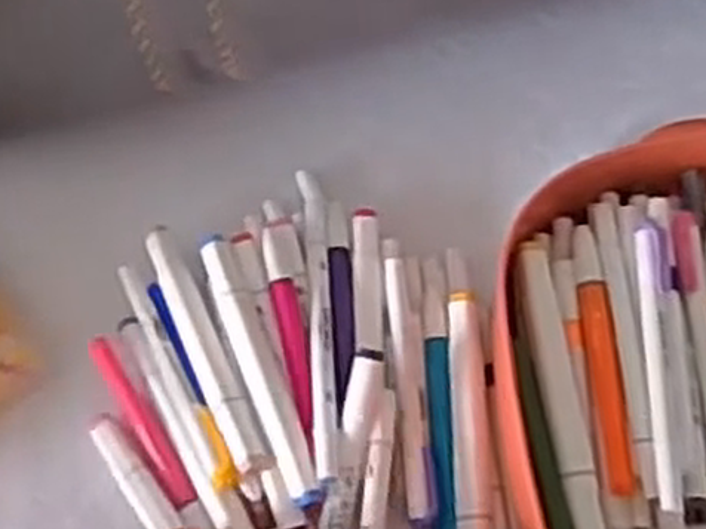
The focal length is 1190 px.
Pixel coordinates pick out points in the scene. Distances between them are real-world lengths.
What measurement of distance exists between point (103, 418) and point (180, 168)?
0.505ft

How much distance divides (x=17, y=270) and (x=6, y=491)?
118mm

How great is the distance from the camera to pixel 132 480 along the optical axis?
600 mm

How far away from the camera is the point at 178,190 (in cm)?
67.3

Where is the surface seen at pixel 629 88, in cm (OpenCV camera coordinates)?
(15.9, -10.2, 68.8)

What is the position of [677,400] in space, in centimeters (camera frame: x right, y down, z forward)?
(14.3, 6.0, 53.6)

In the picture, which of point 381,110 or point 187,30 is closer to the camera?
point 187,30

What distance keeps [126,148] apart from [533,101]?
0.24 m

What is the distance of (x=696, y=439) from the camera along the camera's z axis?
54.3 centimetres

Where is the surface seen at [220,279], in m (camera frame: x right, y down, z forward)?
(-0.070, 0.008, 0.620)

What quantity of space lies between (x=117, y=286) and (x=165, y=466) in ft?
0.34

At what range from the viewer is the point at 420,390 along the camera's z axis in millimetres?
603

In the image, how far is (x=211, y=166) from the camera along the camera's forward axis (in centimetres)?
67.9

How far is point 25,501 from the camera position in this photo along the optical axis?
1.995ft

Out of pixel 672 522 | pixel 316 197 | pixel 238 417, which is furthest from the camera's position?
pixel 316 197

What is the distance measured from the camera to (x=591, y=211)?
1.966 ft

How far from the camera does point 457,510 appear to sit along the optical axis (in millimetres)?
577

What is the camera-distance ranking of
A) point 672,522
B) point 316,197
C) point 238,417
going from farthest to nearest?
point 316,197 > point 238,417 > point 672,522

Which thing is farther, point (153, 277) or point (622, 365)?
point (153, 277)

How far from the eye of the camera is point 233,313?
61.2 centimetres

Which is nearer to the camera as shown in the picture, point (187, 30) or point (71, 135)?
point (187, 30)

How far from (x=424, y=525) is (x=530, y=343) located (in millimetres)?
103

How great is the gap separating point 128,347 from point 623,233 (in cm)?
26.0
